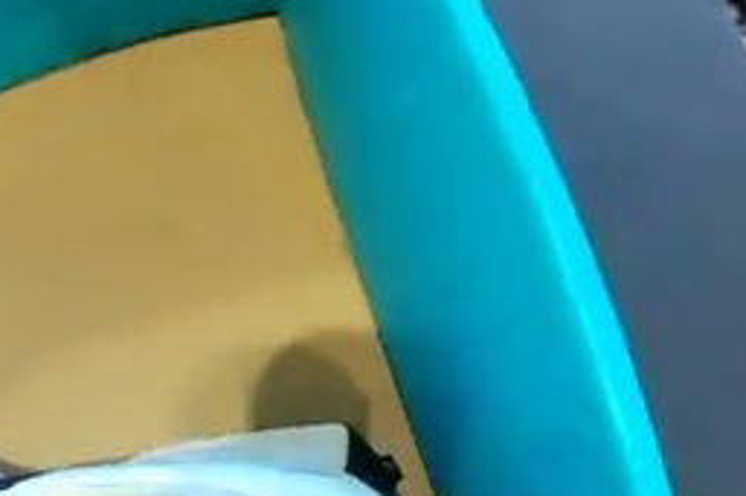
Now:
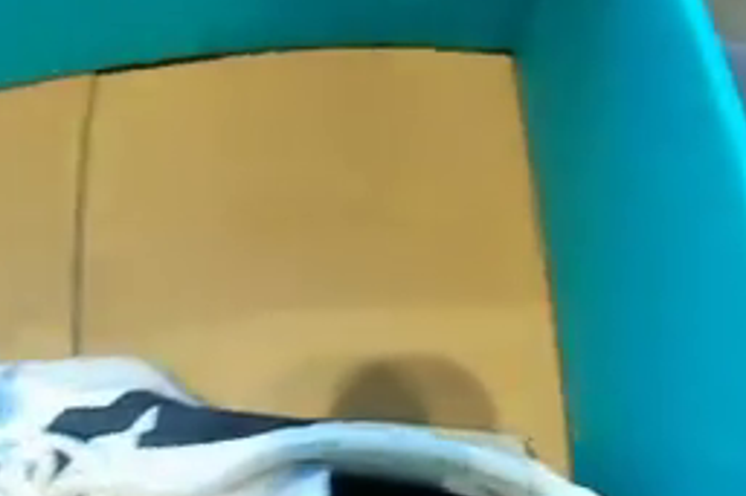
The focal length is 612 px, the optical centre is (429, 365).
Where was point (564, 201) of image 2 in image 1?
[346, 155]
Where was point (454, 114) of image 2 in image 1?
[223, 93]
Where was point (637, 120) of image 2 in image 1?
[379, 46]
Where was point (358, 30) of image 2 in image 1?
[110, 33]
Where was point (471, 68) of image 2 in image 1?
[240, 39]
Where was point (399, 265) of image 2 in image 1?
[188, 267]
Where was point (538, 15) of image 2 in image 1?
out of view
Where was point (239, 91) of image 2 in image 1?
[6, 129]
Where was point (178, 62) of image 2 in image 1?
out of view
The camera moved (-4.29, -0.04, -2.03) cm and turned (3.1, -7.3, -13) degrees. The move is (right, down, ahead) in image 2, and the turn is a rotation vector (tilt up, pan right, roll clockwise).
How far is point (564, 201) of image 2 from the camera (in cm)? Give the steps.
In image 1: (346, 155)
Lens distortion: too large to triangulate
Depth ≈ 24.9 cm
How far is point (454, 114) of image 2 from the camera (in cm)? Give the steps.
In image 1: (223, 93)
Lens distortion: too large to triangulate
Depth ≈ 27.3 cm
